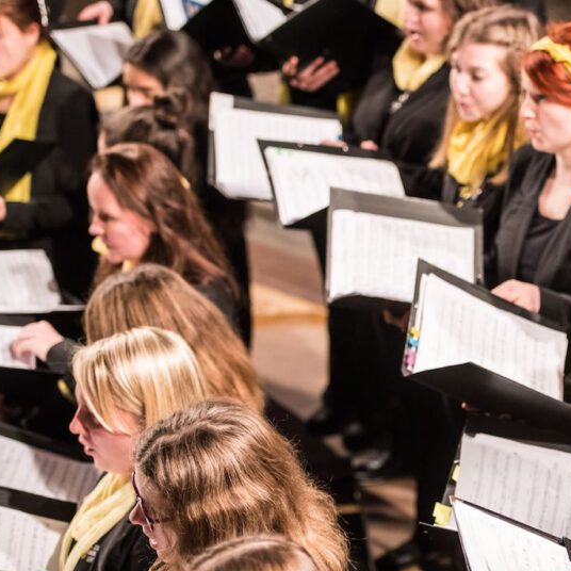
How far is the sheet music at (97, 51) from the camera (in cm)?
870.3
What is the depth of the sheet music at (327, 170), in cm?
657.4
